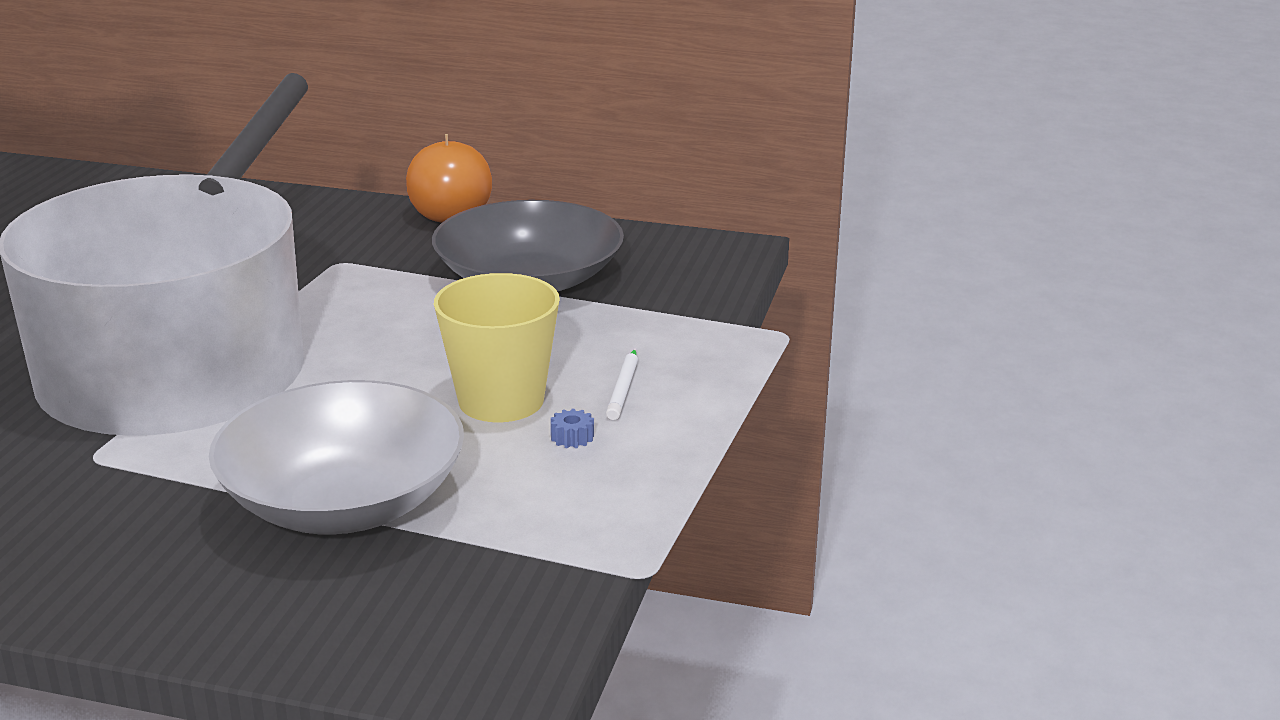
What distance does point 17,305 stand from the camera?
104.2cm

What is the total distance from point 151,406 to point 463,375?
0.213 m

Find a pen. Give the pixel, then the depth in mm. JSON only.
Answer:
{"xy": [622, 386], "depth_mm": 1096}

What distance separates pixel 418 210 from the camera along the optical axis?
136.6cm

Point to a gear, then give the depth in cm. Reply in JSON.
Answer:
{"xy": [572, 428], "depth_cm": 103.4}

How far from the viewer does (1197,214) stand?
118.52 inches

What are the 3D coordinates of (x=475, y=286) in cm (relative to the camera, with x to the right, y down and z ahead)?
(-11.8, -5.3, 109.1)

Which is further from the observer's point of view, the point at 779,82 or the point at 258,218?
the point at 779,82

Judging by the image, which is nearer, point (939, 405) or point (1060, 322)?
point (939, 405)

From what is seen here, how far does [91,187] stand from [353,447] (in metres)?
0.316

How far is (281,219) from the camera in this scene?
3.720 ft

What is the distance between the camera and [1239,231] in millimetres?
2937

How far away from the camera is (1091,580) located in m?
1.947

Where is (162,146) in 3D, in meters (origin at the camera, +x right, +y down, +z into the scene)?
(-0.567, -0.253, 1.810)

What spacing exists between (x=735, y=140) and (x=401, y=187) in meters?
0.399

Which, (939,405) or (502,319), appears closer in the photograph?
(502,319)

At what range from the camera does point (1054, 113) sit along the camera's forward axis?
11.613ft

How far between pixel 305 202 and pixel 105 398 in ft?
1.398

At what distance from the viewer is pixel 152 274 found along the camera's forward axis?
1197mm
